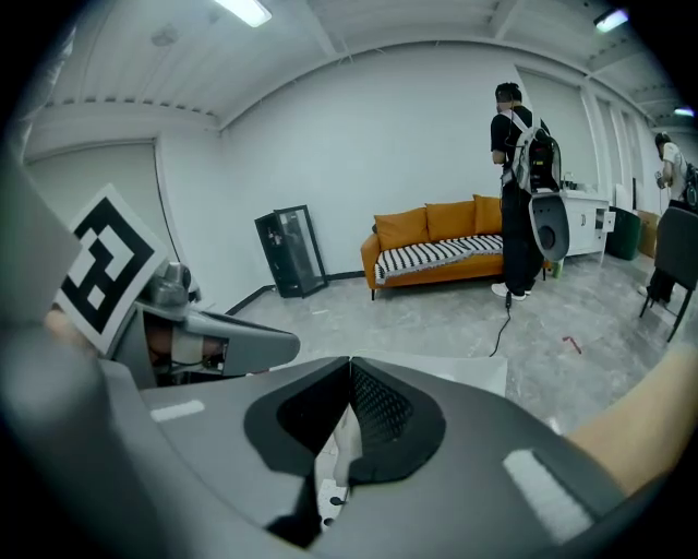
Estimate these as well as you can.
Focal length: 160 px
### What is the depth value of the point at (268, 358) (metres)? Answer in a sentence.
From the viewpoint of this photo, the point at (268, 358) is 0.12 m away.

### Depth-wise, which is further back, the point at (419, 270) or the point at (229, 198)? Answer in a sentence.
Between the point at (419, 270) and the point at (229, 198), the one lying at greater depth is the point at (229, 198).

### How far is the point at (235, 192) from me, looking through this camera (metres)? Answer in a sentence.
In camera coordinates, the point at (235, 192) has a depth of 1.99 m.

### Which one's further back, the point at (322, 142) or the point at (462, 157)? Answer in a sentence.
Between the point at (322, 142) and the point at (462, 157), the one lying at greater depth is the point at (322, 142).

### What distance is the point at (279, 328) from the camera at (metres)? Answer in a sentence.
In camera coordinates, the point at (279, 328) has a depth of 1.43 m.

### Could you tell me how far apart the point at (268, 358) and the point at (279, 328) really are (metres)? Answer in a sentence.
The direct distance between the point at (268, 358) and the point at (279, 328) works out to 1.49 m.

